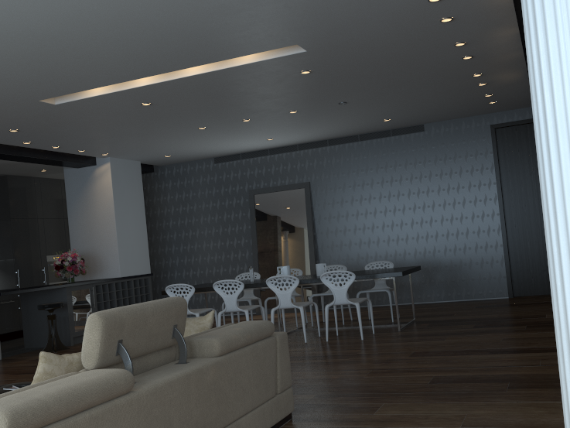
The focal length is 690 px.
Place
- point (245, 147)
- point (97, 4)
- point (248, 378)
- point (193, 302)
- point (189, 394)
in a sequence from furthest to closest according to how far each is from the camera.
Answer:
1. point (193, 302)
2. point (245, 147)
3. point (97, 4)
4. point (248, 378)
5. point (189, 394)

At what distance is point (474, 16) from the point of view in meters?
6.03

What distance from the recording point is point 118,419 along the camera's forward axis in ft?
9.32

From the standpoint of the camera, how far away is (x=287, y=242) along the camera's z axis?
40.5 ft

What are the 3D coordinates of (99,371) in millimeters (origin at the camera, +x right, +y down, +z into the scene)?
(-799, 679, 2935)

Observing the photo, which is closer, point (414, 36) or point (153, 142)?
point (414, 36)

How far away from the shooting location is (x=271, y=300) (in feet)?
40.5

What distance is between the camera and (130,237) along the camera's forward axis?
12010 mm

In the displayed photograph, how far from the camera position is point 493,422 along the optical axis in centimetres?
404

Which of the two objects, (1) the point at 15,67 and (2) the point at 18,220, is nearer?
(1) the point at 15,67

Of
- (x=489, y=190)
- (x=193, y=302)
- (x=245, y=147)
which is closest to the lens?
(x=489, y=190)

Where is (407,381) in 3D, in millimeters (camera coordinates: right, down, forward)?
(969, 1331, 5419)

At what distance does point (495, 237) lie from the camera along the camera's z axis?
36.5ft

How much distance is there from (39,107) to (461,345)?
5.26m

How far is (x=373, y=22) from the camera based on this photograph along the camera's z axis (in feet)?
19.4

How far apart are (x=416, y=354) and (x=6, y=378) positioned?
4.55 m

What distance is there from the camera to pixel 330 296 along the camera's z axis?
12135 mm

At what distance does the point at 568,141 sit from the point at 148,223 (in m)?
12.7

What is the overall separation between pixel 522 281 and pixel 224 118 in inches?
215

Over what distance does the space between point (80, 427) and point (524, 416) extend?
2.73 meters

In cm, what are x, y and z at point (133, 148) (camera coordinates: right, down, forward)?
(-246, -105, 1114)

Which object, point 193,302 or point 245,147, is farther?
point 193,302

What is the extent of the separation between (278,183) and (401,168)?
2283mm
